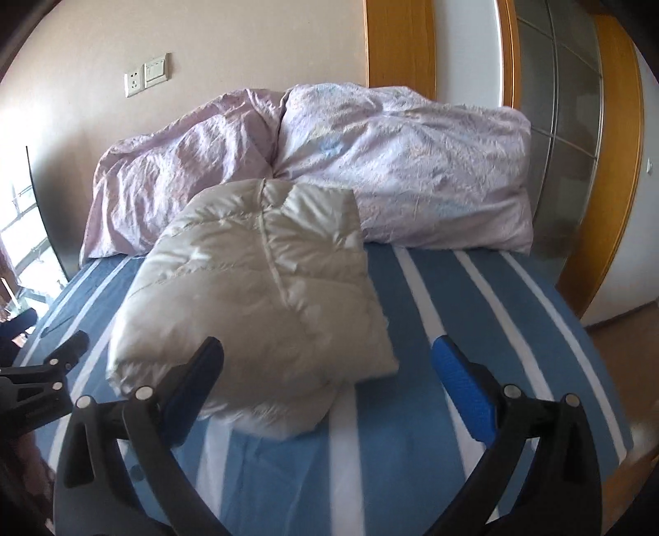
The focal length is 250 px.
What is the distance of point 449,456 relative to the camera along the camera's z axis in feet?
0.593

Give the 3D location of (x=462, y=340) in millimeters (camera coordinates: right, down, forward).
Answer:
(184, 97, 302)

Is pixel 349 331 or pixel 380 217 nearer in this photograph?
pixel 349 331

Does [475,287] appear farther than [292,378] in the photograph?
Yes

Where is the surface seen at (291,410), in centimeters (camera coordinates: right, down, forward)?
(-3.3, 12.6, 20.0)

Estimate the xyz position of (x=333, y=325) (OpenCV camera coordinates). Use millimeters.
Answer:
(4, 43, 193)

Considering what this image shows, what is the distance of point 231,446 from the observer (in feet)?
0.647

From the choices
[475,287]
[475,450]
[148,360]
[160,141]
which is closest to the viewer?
[148,360]

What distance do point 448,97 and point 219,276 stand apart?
0.611 meters

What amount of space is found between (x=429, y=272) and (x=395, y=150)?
22.9 centimetres

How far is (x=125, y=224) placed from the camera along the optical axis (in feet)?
1.453

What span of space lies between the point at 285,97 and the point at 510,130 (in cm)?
50.1

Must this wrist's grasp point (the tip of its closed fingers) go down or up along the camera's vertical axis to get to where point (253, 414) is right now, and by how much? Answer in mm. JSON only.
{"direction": "down", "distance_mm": 89}

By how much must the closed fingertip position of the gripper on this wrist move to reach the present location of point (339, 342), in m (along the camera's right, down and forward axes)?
(0.007, 0.020, 0.060)

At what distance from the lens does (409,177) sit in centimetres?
41.3

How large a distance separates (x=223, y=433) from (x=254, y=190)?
0.285 meters

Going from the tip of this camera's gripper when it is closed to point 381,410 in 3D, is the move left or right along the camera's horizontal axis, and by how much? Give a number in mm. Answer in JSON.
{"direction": "right", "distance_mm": 55}

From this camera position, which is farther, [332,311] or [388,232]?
[388,232]

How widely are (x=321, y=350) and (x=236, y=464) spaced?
156 millimetres

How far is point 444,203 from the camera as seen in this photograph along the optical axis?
0.421 metres

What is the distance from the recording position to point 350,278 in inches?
9.27

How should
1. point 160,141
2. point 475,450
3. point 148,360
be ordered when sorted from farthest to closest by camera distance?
point 160,141, point 475,450, point 148,360

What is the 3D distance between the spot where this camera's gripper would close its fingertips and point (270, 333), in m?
0.064

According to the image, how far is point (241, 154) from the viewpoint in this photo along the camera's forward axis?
43.2cm

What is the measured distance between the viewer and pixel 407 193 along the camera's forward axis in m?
0.417

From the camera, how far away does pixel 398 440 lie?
0.205 m

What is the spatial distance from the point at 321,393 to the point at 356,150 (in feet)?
1.324
